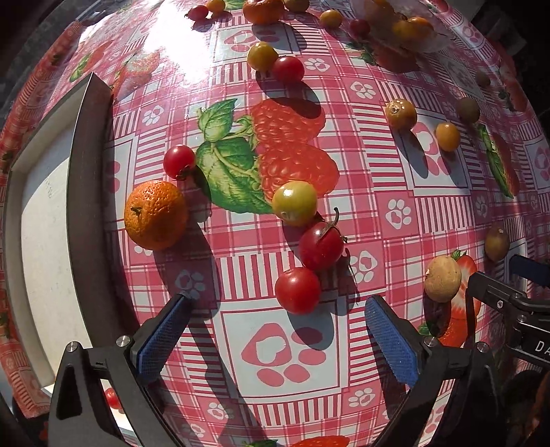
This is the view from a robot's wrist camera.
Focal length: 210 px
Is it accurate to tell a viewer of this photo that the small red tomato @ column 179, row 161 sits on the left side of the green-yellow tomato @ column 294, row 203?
Yes.
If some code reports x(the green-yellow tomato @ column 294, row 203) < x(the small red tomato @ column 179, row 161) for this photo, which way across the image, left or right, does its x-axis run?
Left.
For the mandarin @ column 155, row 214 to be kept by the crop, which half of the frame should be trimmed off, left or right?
Right.
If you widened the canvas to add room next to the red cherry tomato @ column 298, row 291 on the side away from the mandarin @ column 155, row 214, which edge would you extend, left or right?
Right.
